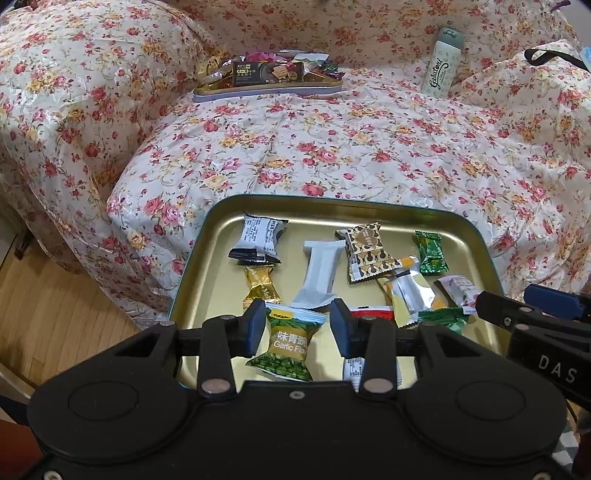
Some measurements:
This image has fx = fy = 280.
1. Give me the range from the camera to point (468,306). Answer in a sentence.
In this image, the depth of point (468,306) is roughly 21.5 centimeters.
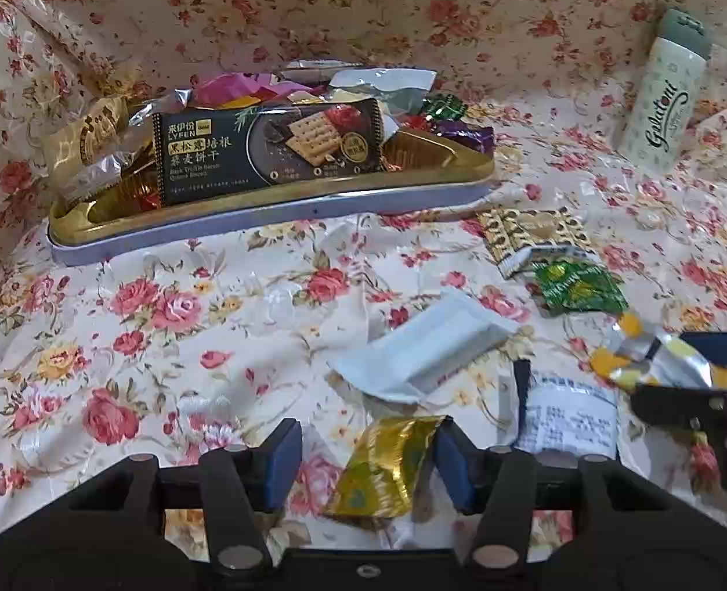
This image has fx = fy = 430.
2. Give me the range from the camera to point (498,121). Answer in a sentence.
In this image, the depth of point (498,121) is roughly 41.0 centimeters.
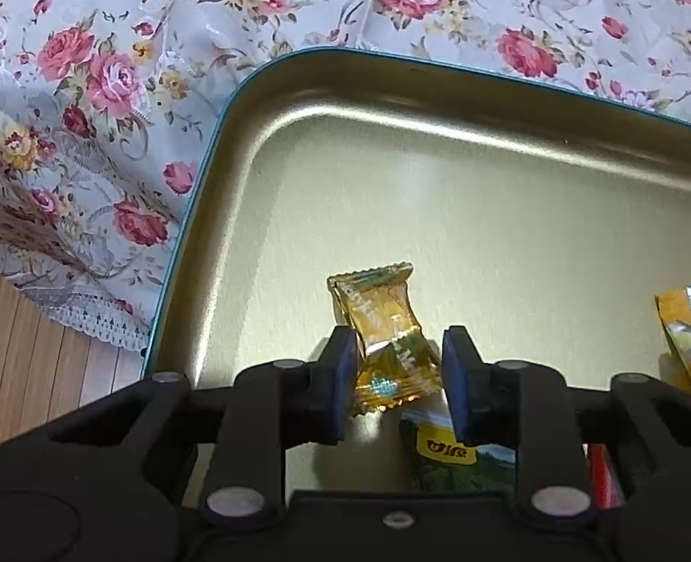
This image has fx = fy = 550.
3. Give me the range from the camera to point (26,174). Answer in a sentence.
In this image, the depth of point (26,174) is roughly 23.2 centimeters.
